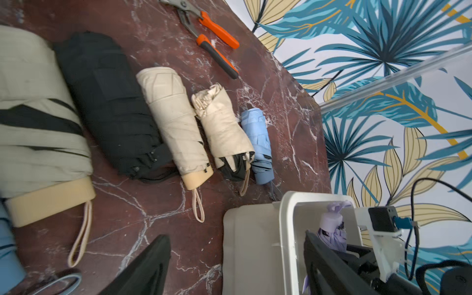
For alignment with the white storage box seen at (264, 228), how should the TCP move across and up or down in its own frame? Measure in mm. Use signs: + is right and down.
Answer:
[37, 92]
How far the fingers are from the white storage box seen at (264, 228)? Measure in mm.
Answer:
127
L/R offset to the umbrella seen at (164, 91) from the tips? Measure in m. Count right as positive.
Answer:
-0.093
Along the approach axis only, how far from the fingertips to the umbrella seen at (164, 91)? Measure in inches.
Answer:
6.4
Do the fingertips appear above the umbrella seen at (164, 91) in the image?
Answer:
no
